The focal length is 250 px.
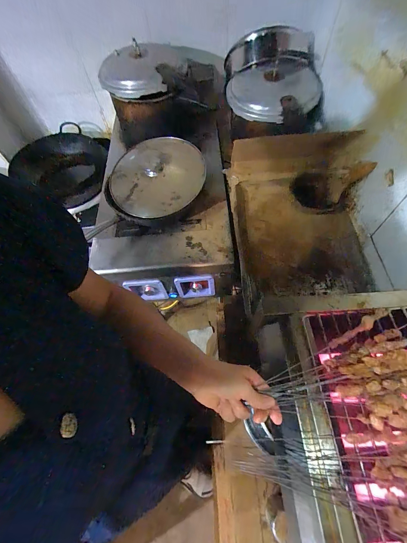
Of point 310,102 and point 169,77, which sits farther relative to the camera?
point 310,102

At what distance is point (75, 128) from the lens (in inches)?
47.55

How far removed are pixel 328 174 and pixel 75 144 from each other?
3.756ft

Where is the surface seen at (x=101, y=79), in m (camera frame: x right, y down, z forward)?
(-0.331, -0.625, 0.816)

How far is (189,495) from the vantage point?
1153 mm

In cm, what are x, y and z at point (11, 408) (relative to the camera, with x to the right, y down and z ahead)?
(-14.5, 10.3, 18.9)

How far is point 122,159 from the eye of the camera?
0.77 metres

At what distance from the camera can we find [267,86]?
33.84 inches

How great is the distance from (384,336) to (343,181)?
0.53 m

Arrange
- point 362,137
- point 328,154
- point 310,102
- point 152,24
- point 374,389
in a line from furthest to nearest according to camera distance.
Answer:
point 152,24 > point 310,102 > point 328,154 > point 362,137 > point 374,389

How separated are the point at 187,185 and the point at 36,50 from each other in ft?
3.30

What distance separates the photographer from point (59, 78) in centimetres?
112.2

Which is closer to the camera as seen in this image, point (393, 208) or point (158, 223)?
point (393, 208)

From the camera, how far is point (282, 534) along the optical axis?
1.710ft

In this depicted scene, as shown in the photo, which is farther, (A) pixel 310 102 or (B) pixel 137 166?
(A) pixel 310 102

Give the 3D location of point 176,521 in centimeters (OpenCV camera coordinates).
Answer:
(-11.7, 107.2, 107.7)

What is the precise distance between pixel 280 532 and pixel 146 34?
1.64 m

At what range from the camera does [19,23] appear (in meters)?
1.01

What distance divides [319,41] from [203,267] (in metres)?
0.75

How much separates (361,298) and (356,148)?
47.6 centimetres

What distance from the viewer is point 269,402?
0.37 metres

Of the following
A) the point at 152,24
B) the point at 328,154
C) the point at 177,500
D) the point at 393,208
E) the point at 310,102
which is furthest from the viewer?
the point at 177,500

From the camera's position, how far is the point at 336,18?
0.64m
